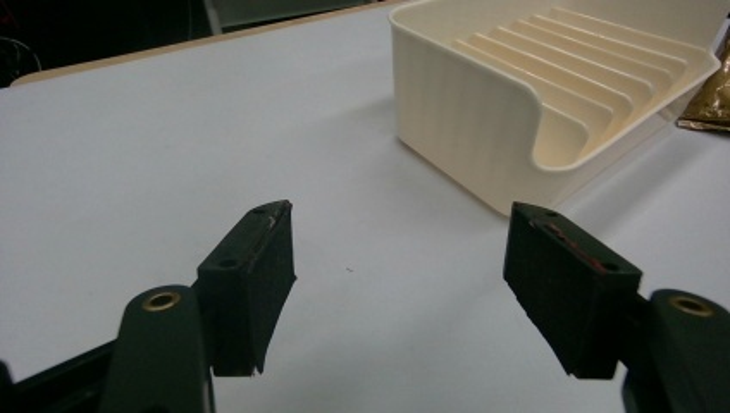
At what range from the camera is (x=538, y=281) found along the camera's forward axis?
0.087 metres

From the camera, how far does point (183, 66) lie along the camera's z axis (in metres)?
0.388

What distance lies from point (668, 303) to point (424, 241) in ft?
0.534

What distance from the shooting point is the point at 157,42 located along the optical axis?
1.483 m

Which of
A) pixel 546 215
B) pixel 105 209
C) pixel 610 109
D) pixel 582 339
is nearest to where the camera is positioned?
pixel 582 339

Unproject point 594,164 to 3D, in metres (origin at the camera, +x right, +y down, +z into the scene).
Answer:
(0.140, -0.026, 0.226)

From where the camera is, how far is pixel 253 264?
73 millimetres

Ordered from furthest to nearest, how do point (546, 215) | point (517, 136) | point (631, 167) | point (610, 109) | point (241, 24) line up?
1. point (241, 24)
2. point (631, 167)
3. point (610, 109)
4. point (517, 136)
5. point (546, 215)

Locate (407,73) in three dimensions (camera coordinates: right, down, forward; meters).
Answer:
(0.027, -0.085, 0.238)

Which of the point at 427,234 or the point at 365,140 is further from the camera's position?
the point at 365,140

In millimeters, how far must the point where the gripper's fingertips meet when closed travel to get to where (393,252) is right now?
109

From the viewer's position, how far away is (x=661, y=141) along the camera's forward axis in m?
0.299

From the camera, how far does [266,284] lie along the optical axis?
0.261 ft

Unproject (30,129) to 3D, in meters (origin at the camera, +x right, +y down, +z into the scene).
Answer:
(-0.276, -0.063, 0.305)

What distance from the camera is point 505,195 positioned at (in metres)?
0.223

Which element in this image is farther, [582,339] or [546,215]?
[546,215]

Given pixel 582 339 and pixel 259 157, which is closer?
pixel 582 339

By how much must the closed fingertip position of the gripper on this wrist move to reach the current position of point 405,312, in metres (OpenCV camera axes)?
(0.011, 0.047, 0.079)

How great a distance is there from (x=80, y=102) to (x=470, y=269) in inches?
14.39

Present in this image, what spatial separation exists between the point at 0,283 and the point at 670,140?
18.41 inches

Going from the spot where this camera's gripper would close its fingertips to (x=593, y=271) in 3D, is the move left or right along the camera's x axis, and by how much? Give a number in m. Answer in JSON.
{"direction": "right", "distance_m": 0.032}

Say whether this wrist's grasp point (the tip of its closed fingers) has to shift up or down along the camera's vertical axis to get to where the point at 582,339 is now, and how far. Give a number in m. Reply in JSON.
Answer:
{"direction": "down", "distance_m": 0.018}

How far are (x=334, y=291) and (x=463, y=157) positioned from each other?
115 millimetres

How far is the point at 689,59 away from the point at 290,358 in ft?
1.145

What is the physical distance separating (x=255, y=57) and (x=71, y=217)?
0.246m

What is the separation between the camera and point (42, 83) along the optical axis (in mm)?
361

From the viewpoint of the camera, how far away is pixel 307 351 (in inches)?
7.00
